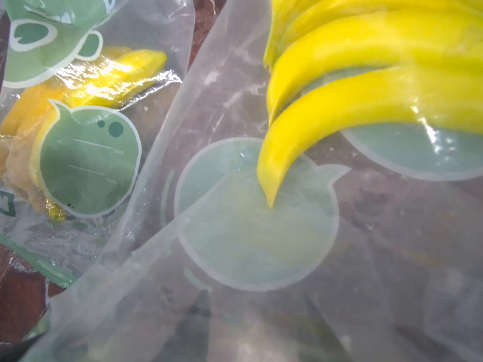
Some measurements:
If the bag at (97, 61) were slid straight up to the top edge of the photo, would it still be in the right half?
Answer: No
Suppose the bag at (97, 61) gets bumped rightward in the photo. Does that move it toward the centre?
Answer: Yes
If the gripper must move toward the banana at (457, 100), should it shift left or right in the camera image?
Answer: Right
